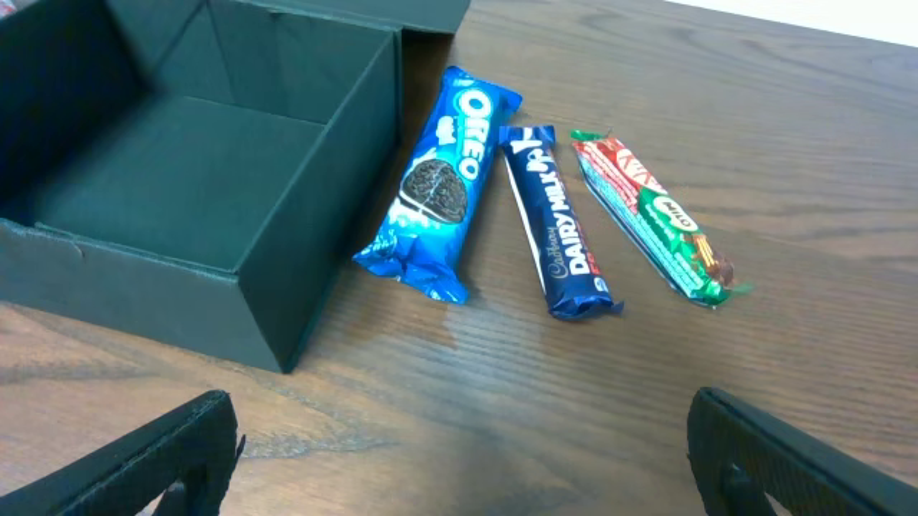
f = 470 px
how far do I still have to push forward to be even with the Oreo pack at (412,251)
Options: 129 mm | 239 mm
129 mm
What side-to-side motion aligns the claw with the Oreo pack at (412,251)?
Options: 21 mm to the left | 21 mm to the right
21 mm to the left
